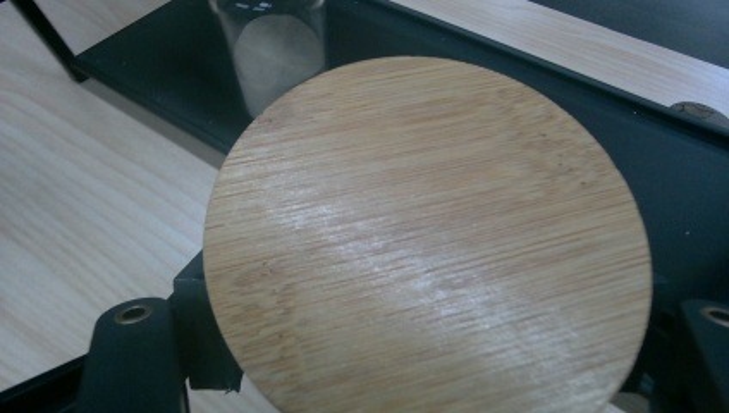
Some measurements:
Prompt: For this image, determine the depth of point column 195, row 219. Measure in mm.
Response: 222

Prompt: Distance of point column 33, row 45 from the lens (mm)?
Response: 300

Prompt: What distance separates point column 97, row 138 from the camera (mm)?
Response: 252

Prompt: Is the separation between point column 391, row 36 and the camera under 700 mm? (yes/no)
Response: yes

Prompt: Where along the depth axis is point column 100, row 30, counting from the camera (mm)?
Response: 313

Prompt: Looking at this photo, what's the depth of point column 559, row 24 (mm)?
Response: 338

